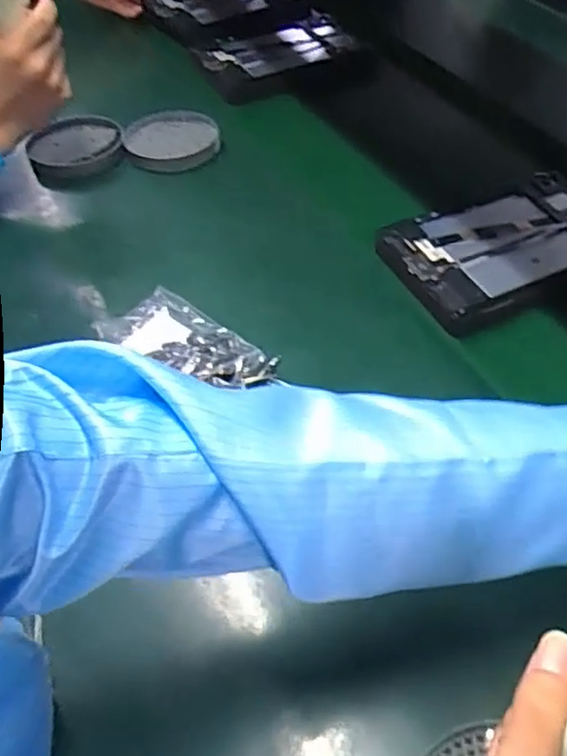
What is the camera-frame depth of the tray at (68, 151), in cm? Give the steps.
Edges: (26, 149), (123, 149)
True size across the line of sight ≈ 12.1 cm
Size in the image = 123 − 26 = 97 px
Focal length ≈ 650 px
Distance from the camera = focal length × true size / size in the image = 650 × 12.1 / 97 = 81.1 cm
